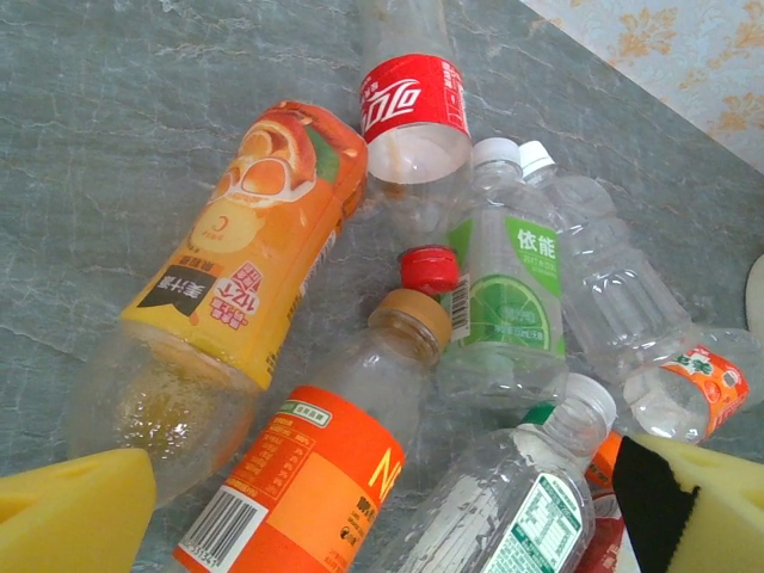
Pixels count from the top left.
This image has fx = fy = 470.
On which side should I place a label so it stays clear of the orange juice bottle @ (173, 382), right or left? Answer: Right
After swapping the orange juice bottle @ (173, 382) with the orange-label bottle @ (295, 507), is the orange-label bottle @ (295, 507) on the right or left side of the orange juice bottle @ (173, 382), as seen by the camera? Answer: Left
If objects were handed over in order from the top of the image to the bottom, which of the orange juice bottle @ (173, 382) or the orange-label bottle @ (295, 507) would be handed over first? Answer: The orange juice bottle
